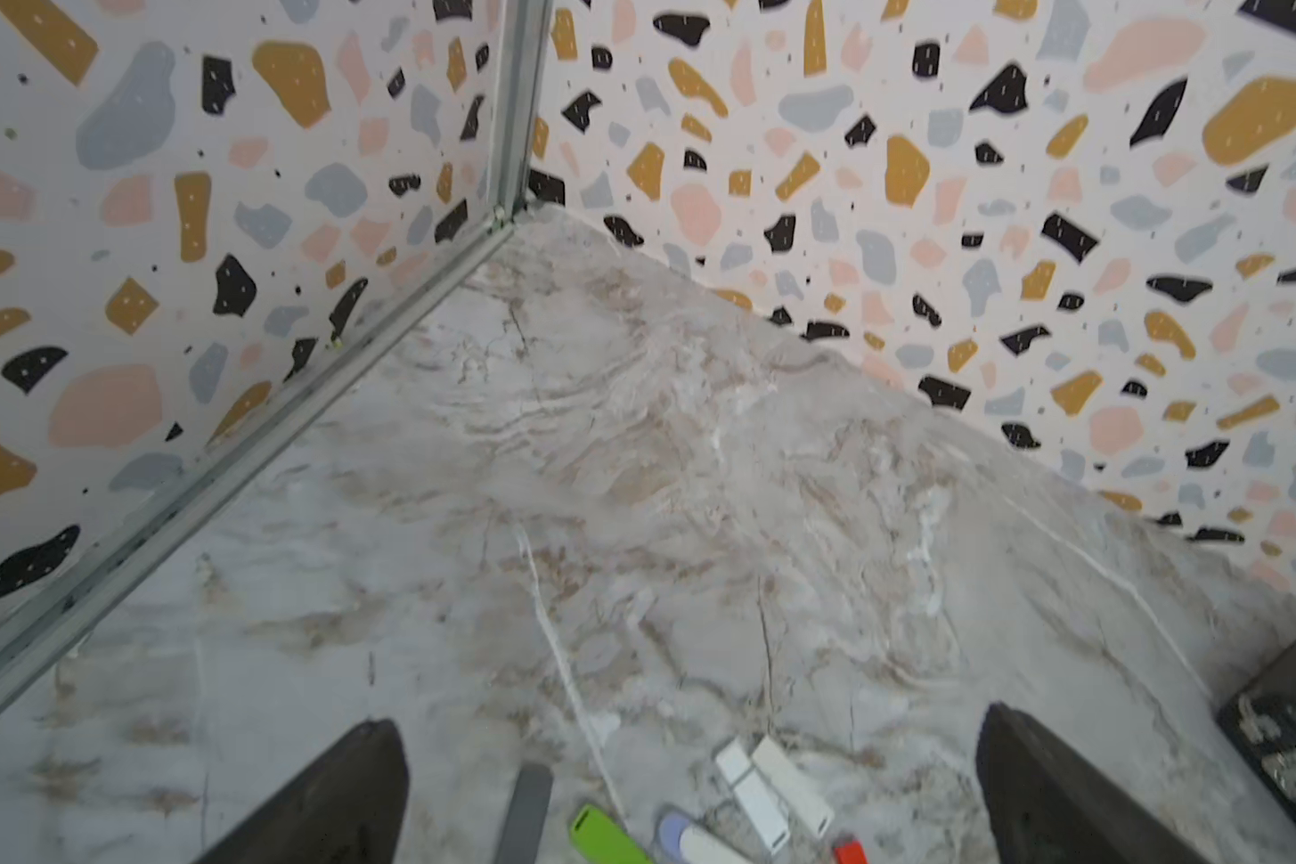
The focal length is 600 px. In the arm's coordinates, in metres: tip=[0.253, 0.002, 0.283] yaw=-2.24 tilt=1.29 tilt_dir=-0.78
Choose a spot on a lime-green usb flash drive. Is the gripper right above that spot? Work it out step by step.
Lime-green usb flash drive: pixel (610, 850)
Spot straight below the gripper: below the image
Offset right in the image ≈ 0.052 m
Offset up in the image ≈ 0.039 m
Image right, in the arm's axes = (cos(yaw), sin(yaw)) = (cos(-2.24), sin(-2.24)) = (-0.620, -0.784)
Image up, in the arm's axes = (-sin(yaw), cos(yaw)) = (0.784, -0.620)
Move = offset right * image right + offset up * image up = 0.052 * (-0.620, -0.784) + 0.039 * (0.784, -0.620) = (-0.002, -0.065) m
Target = tip + move = (0.253, 0.002) + (-0.002, -0.065) = (0.251, -0.063) m
Length of the move = sqrt((-0.002)^2 + (-0.065)^2) = 0.065 m
Lined up (within 0.02 m)? 0.065 >= 0.02, so no
